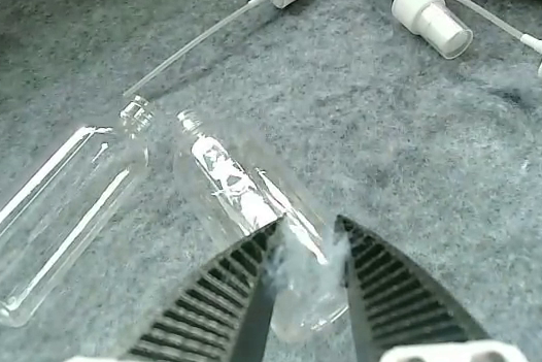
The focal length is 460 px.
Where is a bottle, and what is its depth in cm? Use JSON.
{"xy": [238, 187], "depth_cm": 18.3}
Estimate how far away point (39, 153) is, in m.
0.263
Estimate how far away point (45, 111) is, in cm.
28.1
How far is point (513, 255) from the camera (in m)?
0.179
